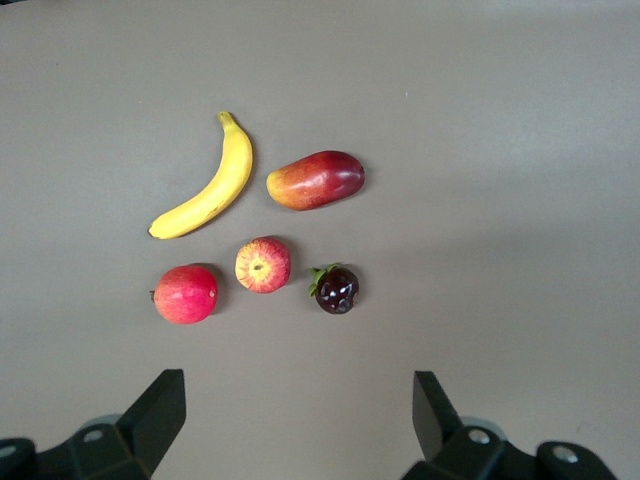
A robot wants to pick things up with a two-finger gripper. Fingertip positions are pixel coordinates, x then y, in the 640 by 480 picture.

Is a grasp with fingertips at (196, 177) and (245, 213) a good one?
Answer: Yes

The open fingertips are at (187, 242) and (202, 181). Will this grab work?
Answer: Yes

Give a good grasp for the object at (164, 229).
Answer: [[202, 182], [241, 206]]

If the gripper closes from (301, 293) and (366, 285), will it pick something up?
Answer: Yes

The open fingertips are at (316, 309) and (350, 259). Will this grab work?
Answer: Yes

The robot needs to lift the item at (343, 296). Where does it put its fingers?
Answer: [[301, 283], [366, 289]]

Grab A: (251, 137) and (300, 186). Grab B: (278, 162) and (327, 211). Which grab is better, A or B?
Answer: B

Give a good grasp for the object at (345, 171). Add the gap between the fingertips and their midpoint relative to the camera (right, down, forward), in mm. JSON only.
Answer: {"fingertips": [[304, 149], [327, 212]], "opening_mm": 84, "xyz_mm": [-9, -80, 491]}

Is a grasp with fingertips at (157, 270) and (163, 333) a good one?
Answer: No

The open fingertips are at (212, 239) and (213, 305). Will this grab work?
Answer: No

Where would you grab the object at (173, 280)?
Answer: [[167, 266], [208, 320]]

